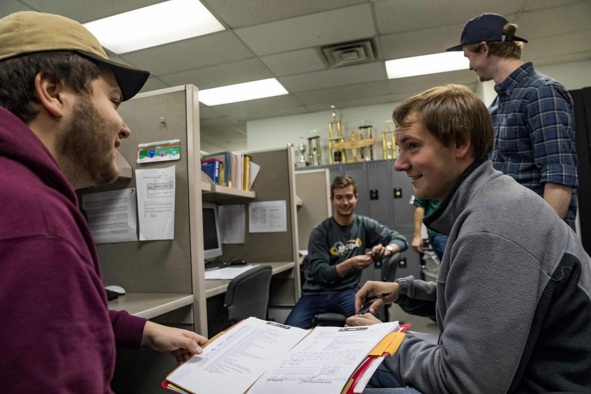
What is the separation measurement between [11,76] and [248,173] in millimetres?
1825

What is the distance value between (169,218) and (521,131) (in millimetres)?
1423

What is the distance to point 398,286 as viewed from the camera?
106 cm

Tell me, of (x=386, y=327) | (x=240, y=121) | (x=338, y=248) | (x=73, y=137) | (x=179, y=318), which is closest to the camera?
(x=73, y=137)

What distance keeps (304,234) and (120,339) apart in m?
2.44

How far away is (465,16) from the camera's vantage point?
327 cm

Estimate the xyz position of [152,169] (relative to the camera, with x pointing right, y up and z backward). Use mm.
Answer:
(-540, 105, -1439)

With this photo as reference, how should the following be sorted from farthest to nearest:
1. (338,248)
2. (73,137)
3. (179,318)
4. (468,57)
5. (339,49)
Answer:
(339,49)
(338,248)
(468,57)
(179,318)
(73,137)

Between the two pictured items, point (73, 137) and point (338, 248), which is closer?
point (73, 137)

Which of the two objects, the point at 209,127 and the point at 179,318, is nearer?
the point at 179,318

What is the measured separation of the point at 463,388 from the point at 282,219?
1.80 m

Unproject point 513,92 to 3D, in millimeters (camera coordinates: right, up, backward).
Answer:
(898, 432, -1571)

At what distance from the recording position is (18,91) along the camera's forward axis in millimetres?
614

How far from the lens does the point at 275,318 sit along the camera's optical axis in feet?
8.01

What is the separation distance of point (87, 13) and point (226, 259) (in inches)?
87.3

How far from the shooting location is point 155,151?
1439mm

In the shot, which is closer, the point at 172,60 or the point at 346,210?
the point at 346,210

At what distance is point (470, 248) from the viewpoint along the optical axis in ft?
2.22

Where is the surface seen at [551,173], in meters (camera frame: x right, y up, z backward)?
(0.95, 0.09, -1.42)

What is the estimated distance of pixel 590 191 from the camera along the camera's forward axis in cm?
300

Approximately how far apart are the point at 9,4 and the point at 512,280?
3.57m

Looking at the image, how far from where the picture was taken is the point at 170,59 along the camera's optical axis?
151 inches

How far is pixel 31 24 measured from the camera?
62cm
